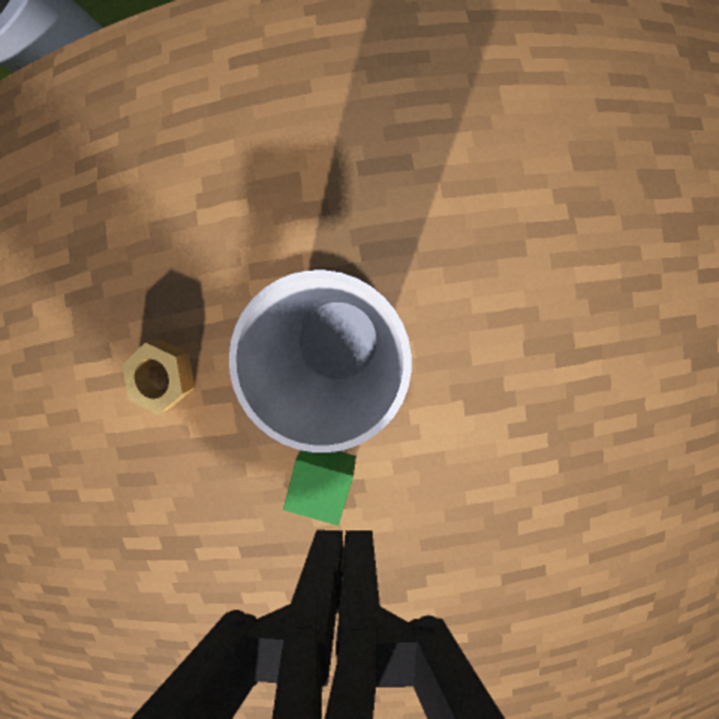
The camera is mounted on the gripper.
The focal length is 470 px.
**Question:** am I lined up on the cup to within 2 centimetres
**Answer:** no

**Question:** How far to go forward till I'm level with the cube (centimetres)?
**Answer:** 11.0 centimetres from the fingertips.

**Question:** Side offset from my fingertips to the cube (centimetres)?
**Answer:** About 2.0 centimetres left.

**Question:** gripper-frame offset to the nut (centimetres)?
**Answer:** The fingertips need to go 13.6 centimetres left, 2.9 centimetres up and 13.5 centimetres forward.

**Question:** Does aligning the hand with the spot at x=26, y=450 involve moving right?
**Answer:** no

